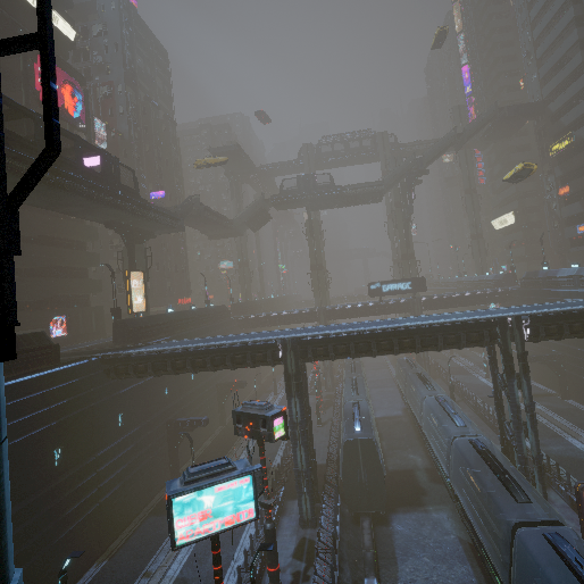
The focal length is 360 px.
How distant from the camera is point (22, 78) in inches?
1264

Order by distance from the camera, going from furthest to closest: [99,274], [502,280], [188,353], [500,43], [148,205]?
[500,43], [502,280], [99,274], [148,205], [188,353]

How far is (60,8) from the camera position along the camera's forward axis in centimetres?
3890

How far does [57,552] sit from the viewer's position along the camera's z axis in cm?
2084

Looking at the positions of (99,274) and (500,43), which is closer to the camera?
(99,274)

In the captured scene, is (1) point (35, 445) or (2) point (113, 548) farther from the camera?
(2) point (113, 548)

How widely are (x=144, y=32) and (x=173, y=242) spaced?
35595mm

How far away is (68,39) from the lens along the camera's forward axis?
1546 inches

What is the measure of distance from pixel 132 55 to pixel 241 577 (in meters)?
61.4

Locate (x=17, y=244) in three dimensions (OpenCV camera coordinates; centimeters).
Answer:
(-219, -39, 298)

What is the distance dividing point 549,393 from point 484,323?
28.9 metres

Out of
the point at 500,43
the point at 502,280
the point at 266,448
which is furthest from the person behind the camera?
the point at 500,43

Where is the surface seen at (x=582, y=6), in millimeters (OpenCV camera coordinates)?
(36270, -35752, 41454)

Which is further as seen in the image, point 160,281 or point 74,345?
point 160,281

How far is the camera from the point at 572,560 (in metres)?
11.9

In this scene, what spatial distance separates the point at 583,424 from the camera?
3286 cm

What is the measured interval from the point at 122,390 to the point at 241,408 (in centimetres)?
1320

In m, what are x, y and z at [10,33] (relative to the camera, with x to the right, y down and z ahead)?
(-25.65, -23.73, 32.69)

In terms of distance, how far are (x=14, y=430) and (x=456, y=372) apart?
176 ft

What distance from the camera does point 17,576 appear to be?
3280mm

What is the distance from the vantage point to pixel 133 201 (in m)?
31.2

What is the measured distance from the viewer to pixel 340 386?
53.7 metres

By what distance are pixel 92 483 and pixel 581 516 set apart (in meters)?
26.1
